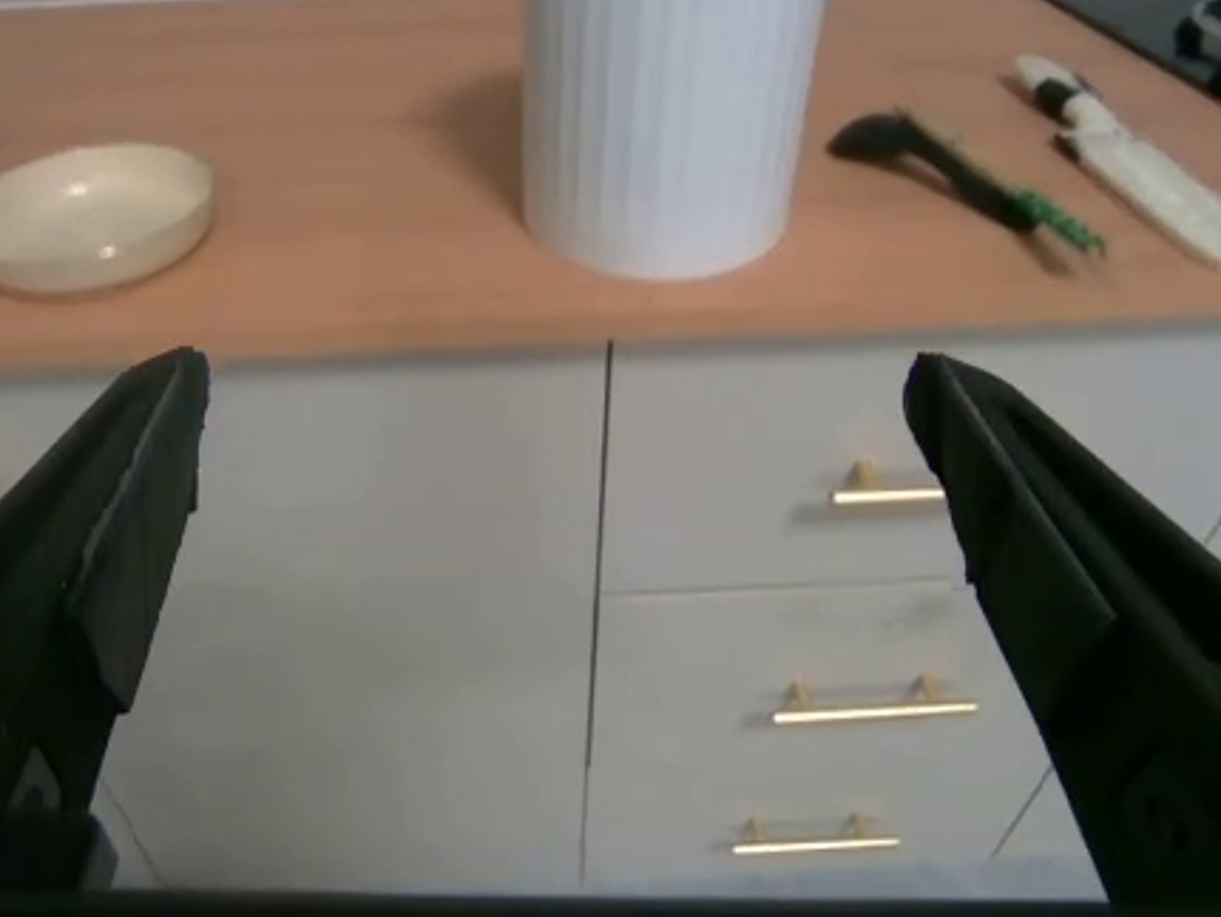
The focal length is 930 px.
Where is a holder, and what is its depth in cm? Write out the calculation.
Pixel: (671, 69)
Opposite edges: (523, 88), (810, 88)
Apparent size = 810 - 523 = 287 px
Real size ≈ 13.1 cm
Depth = focal length * real size / apparent size = 930 * 13.1 / 287 = 42.4 cm
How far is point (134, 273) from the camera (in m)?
0.456
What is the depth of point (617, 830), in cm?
85.7
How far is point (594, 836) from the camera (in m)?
0.863
